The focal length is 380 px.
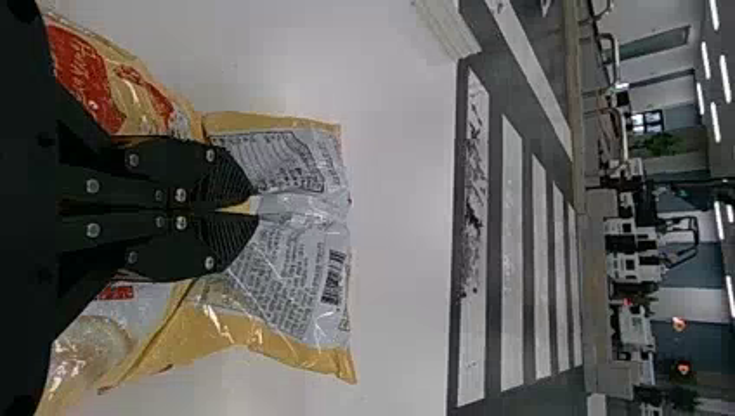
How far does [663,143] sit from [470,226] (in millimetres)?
13405

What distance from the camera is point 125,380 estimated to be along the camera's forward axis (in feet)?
0.691

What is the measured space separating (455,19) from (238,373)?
535mm

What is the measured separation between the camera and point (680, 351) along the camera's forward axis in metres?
10.641

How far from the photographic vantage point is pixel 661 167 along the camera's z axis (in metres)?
12.156

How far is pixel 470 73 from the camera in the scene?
2.744 meters

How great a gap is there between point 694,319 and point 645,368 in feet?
11.619

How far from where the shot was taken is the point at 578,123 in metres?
6.201

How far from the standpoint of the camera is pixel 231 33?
0.290 metres

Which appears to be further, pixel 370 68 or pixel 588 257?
pixel 588 257

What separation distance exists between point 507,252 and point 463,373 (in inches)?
45.54

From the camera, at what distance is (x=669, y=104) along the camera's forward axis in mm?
12314

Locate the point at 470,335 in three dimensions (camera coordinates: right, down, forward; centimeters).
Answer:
(61.1, 81.3, 236.3)

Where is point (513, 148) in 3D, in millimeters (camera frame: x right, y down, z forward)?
(1298, -538, 3472)

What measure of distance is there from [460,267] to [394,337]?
1.985 metres

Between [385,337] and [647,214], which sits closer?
[385,337]

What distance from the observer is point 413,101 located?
0.502 m

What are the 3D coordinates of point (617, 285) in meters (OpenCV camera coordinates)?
(5.385, 1.738, 8.230)

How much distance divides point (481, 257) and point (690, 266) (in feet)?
39.676

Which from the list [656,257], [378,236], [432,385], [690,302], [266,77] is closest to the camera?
[266,77]

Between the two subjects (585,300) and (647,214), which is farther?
(647,214)

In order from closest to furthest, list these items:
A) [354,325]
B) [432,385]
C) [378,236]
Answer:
1. [354,325]
2. [378,236]
3. [432,385]

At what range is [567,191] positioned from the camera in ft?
17.785
